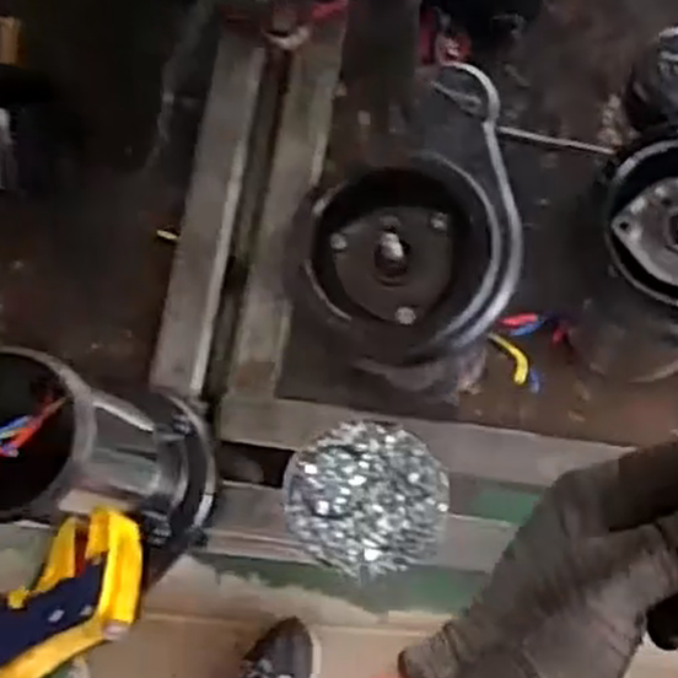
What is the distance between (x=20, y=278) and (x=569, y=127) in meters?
0.412

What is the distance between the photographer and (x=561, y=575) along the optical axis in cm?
33.9

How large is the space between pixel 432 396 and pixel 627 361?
0.451ft

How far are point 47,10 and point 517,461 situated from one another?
1.488ft

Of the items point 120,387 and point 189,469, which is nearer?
point 189,469

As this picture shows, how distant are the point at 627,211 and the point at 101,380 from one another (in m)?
0.400

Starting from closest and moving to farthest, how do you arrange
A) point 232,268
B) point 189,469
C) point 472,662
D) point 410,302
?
point 472,662 < point 410,302 < point 189,469 < point 232,268

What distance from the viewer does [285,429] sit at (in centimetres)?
68.6

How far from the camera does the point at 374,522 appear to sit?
2.084 feet

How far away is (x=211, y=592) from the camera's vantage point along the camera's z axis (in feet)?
4.480

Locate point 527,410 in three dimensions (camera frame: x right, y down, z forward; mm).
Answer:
(133, 51, 670)

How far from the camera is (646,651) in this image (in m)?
1.295

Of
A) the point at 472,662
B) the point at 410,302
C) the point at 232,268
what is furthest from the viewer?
the point at 232,268

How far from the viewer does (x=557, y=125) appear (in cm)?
72.4

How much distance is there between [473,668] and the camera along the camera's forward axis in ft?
1.139

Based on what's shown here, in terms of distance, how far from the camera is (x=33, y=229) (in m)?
0.724

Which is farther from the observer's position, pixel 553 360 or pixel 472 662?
pixel 553 360

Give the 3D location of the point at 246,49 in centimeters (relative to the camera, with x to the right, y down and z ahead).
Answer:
(-6.6, -21.4, 75.8)

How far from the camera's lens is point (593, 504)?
14.19 inches

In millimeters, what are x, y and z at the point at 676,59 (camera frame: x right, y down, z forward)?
(183, -150, 522)

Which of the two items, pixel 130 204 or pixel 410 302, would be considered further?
pixel 130 204

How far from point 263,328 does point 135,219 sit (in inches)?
5.00

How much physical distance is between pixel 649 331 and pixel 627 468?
14.8cm
